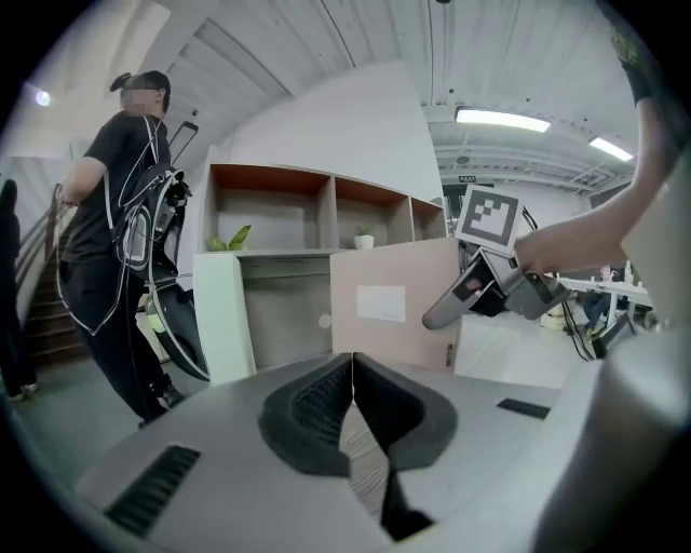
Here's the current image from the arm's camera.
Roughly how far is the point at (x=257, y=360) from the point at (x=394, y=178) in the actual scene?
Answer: About 1053 mm apart.
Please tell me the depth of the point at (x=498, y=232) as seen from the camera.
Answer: About 127 mm.
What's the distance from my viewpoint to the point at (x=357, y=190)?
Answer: Maybe 500 mm.
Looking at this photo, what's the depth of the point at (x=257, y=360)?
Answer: Its depth is about 431 mm.
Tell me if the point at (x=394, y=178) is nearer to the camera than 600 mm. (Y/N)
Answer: N
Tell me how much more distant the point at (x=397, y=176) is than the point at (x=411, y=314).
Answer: Approximately 610 mm.
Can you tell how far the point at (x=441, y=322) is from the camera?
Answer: Estimated at 181 mm.
